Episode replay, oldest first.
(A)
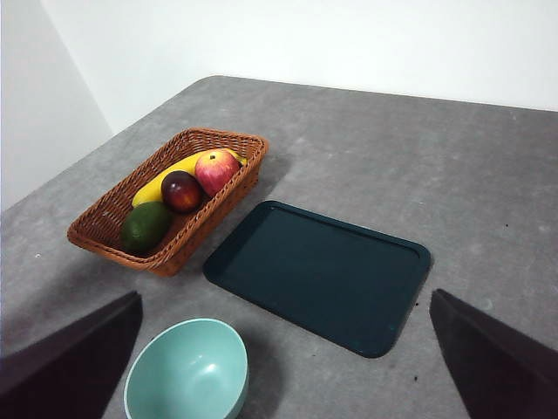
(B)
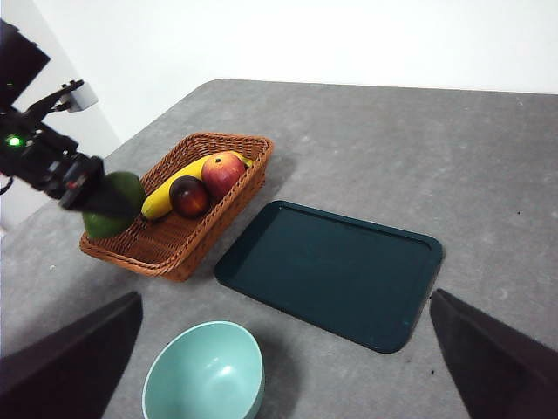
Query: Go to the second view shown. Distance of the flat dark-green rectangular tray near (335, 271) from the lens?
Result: Somewhere near 48.9 centimetres.
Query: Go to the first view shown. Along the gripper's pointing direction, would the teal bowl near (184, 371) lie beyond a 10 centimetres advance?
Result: yes
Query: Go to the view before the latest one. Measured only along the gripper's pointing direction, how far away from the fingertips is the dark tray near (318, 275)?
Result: 32.3 centimetres or so.
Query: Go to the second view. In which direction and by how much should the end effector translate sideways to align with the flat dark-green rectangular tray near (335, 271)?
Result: I'd say 6.2 centimetres to the right.
